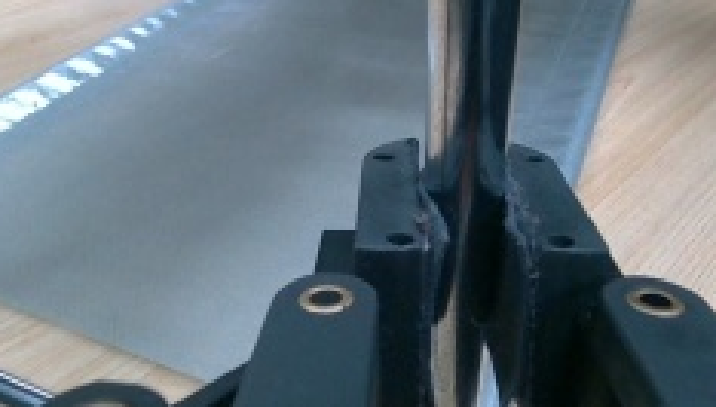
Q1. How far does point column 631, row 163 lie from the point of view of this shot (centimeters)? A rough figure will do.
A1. 28 centimeters

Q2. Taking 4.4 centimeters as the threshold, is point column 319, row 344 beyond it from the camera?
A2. Yes

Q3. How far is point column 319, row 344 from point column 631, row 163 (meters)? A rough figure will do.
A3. 0.25 meters

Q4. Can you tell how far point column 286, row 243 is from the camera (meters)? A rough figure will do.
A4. 0.25 meters

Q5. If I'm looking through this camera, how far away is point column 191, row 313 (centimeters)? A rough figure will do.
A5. 22 centimeters

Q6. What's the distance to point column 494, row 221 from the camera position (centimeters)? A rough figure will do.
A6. 9 centimeters

